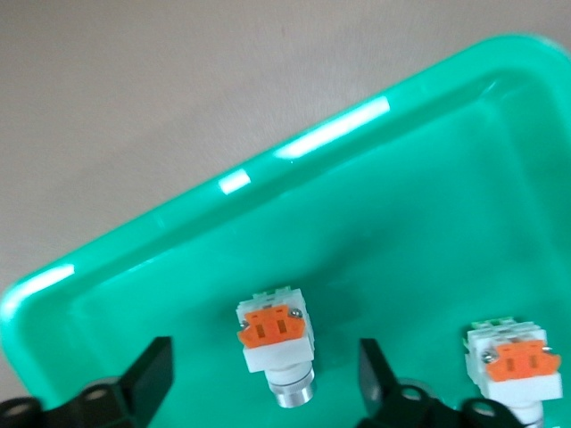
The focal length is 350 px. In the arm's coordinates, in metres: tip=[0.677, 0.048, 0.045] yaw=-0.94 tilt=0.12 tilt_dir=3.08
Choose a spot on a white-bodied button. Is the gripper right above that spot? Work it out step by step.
White-bodied button: at (277, 343)
Going straight down, the gripper lands at: (271, 327)
Offset right in the image ≈ 0.002 m
Offset up in the image ≈ -0.009 m
Image right, in the arm's axes = (cos(yaw), sin(yaw)) = (cos(-0.94), sin(-0.94)) = (0.590, -0.808)
Image up, in the arm's axes = (-sin(yaw), cos(yaw)) = (0.808, 0.590)
Move = offset right * image right + offset up * image up = 0.002 * (0.590, -0.808) + (-0.009) * (0.808, 0.590) = (-0.006, -0.007) m
New position = tip + move = (0.677, 0.048) + (-0.006, -0.007) = (0.671, 0.041) m
Length of the move = sqrt((-0.006)^2 + (-0.007)^2) = 0.009 m
Lined up (within 0.02 m)? 0.009 < 0.02, so yes
